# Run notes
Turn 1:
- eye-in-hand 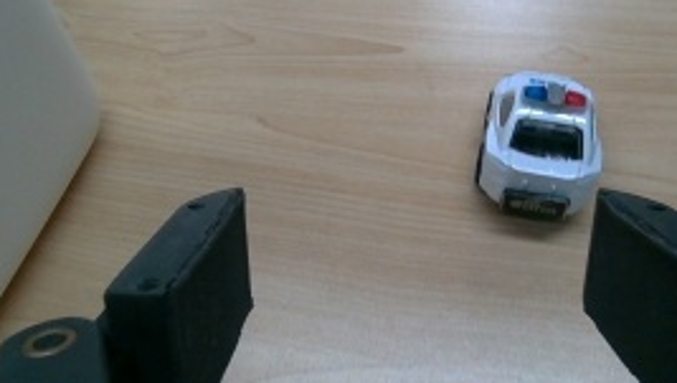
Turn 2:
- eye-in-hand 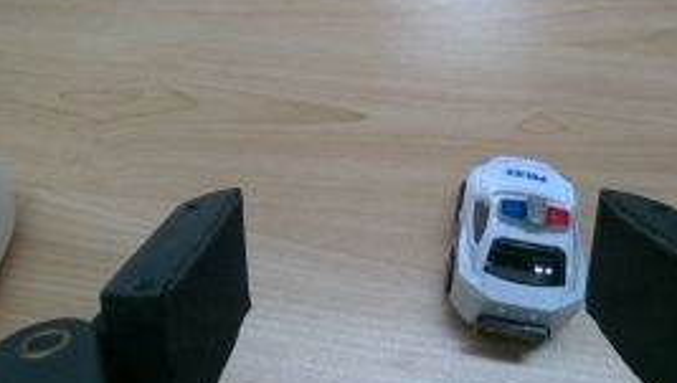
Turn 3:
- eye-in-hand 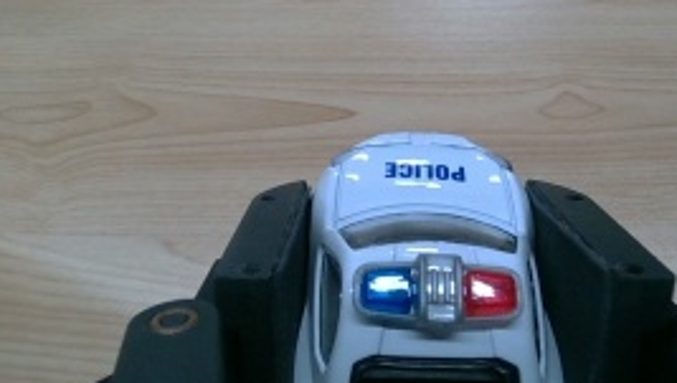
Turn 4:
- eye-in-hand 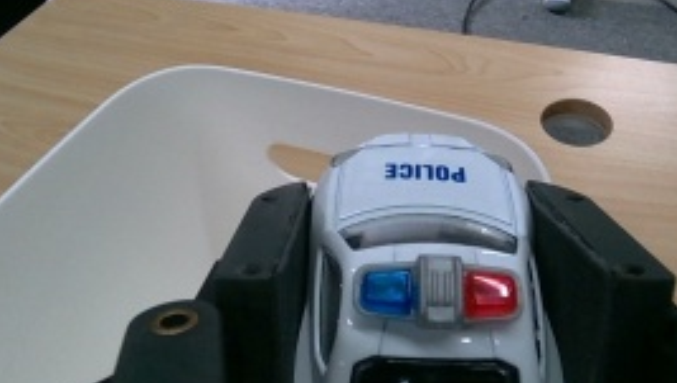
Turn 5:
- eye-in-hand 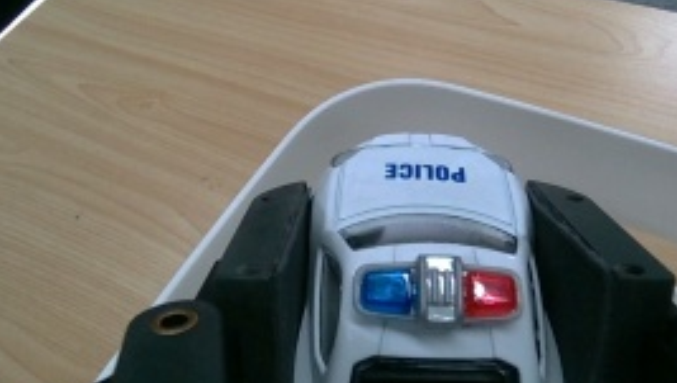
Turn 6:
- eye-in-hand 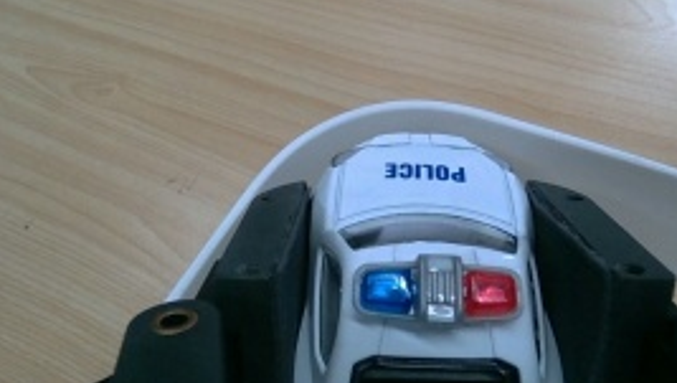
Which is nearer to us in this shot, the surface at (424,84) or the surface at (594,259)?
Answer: The surface at (594,259).
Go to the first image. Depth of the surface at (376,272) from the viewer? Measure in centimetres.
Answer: 19.2 cm.
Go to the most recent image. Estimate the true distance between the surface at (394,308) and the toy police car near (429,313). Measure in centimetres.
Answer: 0.5 cm.
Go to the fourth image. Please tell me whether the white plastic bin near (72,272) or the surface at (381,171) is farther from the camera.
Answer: The white plastic bin near (72,272).
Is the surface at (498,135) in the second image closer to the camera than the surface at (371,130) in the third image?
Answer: No.
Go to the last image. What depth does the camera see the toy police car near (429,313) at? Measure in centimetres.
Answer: 7.4 cm.
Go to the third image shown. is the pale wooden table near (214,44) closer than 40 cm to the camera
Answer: Yes.
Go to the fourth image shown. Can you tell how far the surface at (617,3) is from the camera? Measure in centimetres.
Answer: 152.7 cm.
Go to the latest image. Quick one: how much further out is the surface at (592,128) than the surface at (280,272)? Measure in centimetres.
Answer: 20.4 cm.
